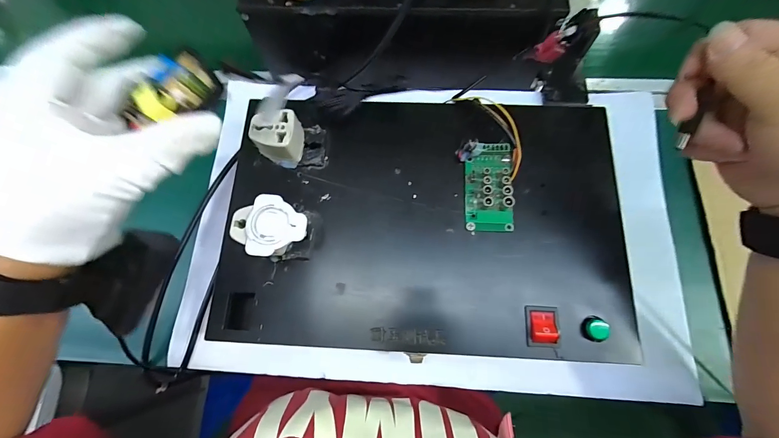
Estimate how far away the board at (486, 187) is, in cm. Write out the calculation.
Endpoints: (489, 143), (489, 232)
Actual span ≈ 7.7 cm
Span in pixels = 232 - 143 = 89 px
Focal length ≈ 340 px
Distance from the camera = focal length × actual span / span in pixels = 340 × 7.7 / 89 = 29.4 cm
